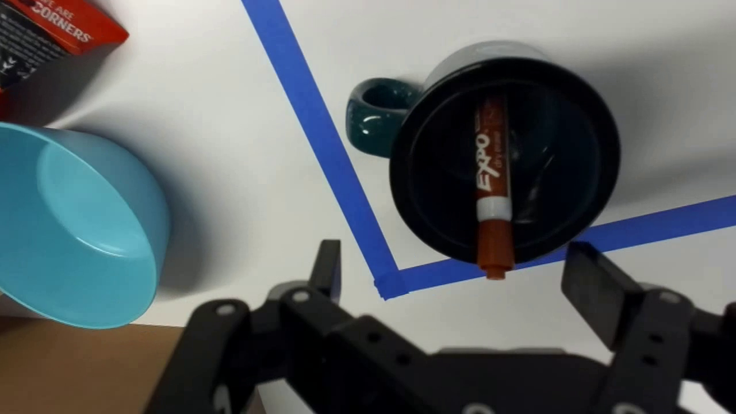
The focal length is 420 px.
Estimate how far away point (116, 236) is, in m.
0.38
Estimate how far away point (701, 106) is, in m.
0.25
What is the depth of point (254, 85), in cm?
29.3
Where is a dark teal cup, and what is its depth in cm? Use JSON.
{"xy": [373, 123], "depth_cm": 21.1}
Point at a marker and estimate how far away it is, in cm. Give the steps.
Position in the image: (494, 166)
Edge pixels: (494, 95), (495, 279)
Size in the image = √((495 - 494)² + (279 - 95)²) = 184 px
True size ≈ 9.9 cm
Depth = focal length · true size / size in the image = 420 · 9.9 / 184 = 22.6 cm
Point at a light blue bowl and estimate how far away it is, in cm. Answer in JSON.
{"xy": [103, 230], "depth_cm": 38.3}
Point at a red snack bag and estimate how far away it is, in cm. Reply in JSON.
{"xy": [87, 29], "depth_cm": 27.4}
